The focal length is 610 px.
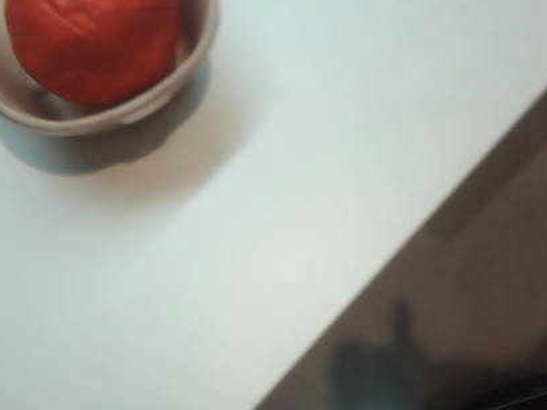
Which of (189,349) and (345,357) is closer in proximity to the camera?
(189,349)

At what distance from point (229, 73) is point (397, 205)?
111mm

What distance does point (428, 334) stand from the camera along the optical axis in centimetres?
107.7

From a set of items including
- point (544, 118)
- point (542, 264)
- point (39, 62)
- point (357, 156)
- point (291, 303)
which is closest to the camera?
point (39, 62)

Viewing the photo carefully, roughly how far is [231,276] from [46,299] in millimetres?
88

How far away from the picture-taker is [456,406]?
1.04 metres

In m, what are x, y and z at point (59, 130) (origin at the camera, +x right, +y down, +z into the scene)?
(-0.090, -0.031, 0.262)

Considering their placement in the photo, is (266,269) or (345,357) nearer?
(266,269)

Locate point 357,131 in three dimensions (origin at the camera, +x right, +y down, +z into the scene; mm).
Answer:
(43, -38, 317)

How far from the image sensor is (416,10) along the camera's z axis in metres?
0.34

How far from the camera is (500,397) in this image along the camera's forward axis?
972mm

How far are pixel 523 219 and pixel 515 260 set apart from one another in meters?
0.08

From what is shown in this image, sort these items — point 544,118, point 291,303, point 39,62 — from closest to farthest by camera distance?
point 39,62
point 291,303
point 544,118

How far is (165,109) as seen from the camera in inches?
12.52

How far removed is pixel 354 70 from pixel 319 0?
0.145ft

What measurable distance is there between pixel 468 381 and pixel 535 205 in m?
0.36

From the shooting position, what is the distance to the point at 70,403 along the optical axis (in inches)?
10.85

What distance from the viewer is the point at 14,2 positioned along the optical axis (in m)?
0.26

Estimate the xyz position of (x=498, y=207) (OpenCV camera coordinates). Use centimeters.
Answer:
(42.7, 0.4, 115.4)

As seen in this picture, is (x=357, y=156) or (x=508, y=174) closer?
(x=357, y=156)

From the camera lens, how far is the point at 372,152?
31.4cm

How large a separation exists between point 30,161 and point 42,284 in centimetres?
6.3

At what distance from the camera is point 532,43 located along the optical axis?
33.4cm
